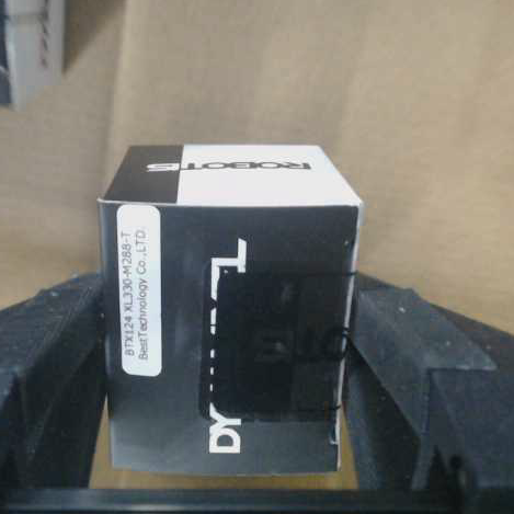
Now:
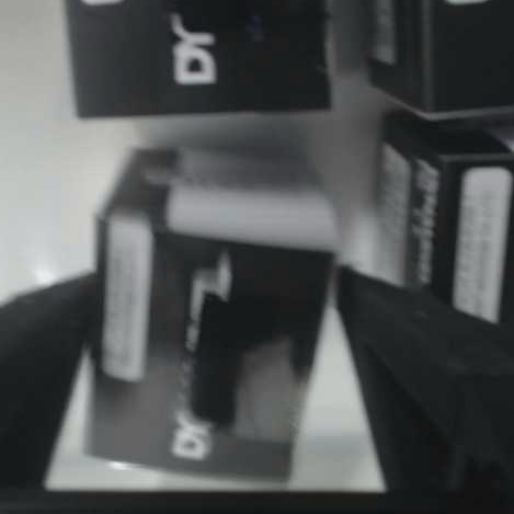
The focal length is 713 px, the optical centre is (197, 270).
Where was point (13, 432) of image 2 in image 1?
on the gripper
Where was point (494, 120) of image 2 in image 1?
out of view
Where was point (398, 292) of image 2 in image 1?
on the gripper
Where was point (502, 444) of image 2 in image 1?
on the gripper
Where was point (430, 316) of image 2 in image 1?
on the gripper
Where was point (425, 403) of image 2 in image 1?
on the gripper
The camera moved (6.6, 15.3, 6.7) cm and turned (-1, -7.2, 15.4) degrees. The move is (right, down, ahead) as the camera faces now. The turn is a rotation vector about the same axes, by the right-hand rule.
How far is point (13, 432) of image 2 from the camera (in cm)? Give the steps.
Match in image 1: it moves with the camera, so can't triangulate
Depth by eye ~ 12.3 cm
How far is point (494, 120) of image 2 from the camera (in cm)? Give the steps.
Match in image 1: out of view, so can't triangulate
Depth by eye ~ 15.6 cm
